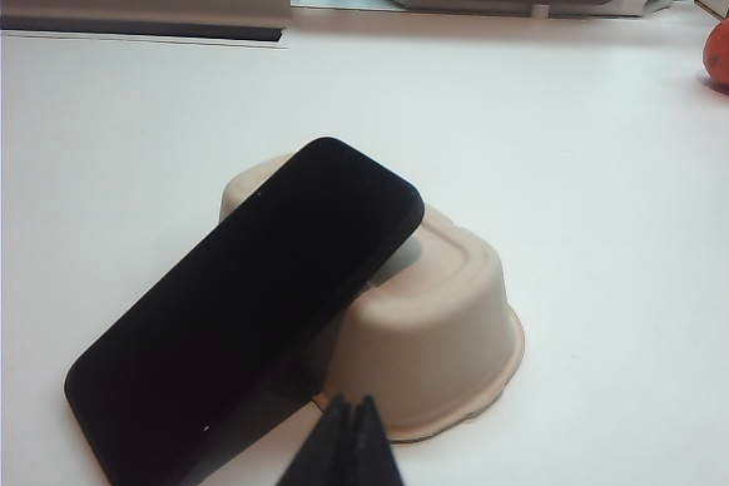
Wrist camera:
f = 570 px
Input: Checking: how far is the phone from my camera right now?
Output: ~23.5 centimeters
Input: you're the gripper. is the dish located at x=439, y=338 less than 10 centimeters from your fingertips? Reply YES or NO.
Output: NO
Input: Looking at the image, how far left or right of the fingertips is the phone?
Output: left by 6.0 centimeters
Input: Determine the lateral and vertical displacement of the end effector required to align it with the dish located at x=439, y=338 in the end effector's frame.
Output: right by 1.9 centimeters, then down by 8.9 centimeters
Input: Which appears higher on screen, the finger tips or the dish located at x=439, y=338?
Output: the dish located at x=439, y=338
